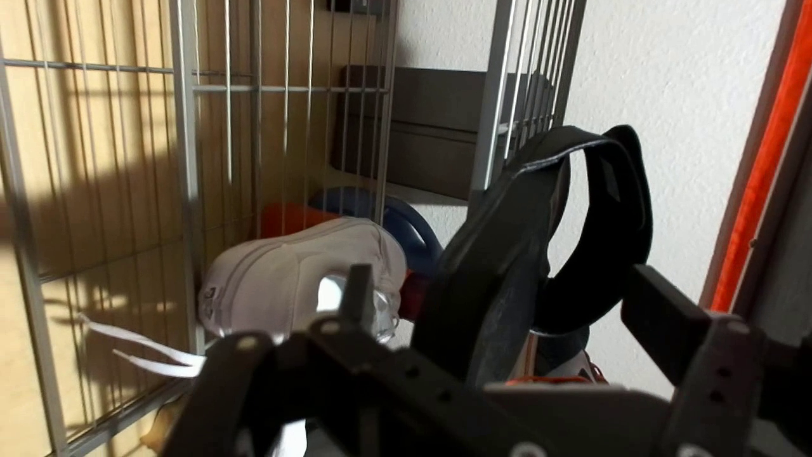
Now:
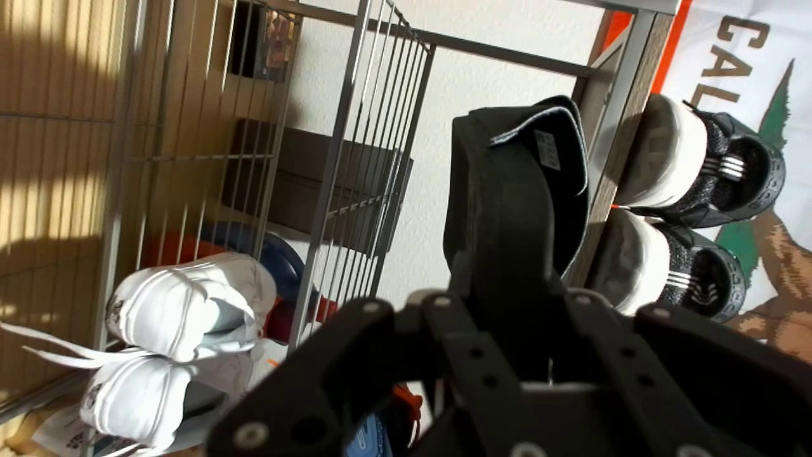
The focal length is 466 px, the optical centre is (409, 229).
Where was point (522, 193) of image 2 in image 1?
moved
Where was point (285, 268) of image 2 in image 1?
[411, 235]
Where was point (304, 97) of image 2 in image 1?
[412, 32]
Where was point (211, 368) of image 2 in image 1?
hidden
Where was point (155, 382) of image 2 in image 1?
hidden
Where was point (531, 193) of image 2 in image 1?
moved
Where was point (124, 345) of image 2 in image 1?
hidden
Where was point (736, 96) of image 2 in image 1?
out of view
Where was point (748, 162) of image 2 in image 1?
out of view
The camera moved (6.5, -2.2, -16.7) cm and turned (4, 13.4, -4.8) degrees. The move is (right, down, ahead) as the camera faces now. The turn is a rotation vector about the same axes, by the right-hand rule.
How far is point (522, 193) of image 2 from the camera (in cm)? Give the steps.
Match in image 1: it moved, so can't triangulate
Depth by eye ≈ 14.1 cm
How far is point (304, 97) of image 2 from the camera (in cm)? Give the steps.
Match in image 1: (412, 32)
Lens distortion: small
Without the rotation = (412, 32) rotated by (-4, -13.4, 4.8) degrees = (318, 62)
Parallax in y = 62 − 97 = -35 px
Pixels from centre = 62 − 229 = -167 px
Depth = (focal length × move down − pixels from centre × move ahead) ÷ parallax = (466 × (-2.2) − (-167) × (-16.7)) ÷ (-35) = (-1025.2 − 2788.9) ÷ (-35) = -3814.1 ÷ (-35) = 109.0 cm
